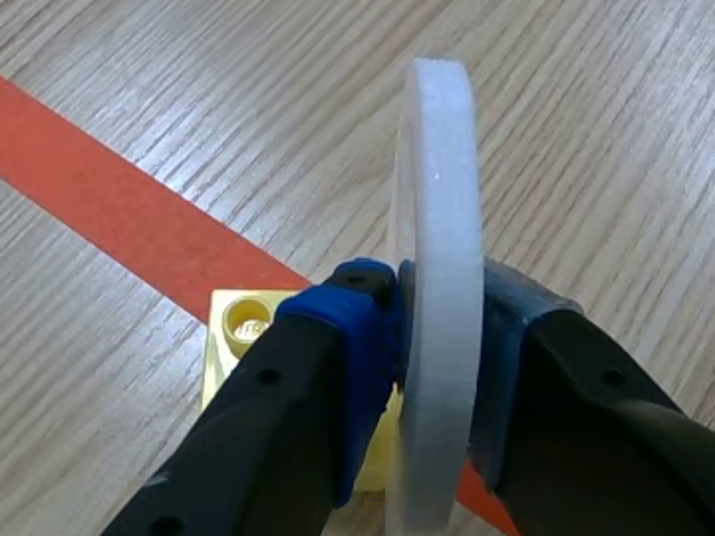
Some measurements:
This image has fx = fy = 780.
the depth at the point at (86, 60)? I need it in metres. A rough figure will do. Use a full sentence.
From where the picture was taken, the point at (86, 60) is about 0.19 metres away.
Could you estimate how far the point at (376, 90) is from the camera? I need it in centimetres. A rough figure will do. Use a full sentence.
Relative to the camera, the point at (376, 90) sits at a depth of 19 centimetres.
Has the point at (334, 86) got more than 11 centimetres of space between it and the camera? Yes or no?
yes
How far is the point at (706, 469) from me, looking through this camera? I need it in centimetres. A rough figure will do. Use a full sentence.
The point at (706, 469) lies at roughly 7 centimetres from the camera.
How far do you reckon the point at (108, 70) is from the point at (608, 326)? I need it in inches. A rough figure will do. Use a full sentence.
Measured point to point, the point at (108, 70) and the point at (608, 326) are 5 inches apart.
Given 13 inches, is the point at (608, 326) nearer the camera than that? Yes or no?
yes
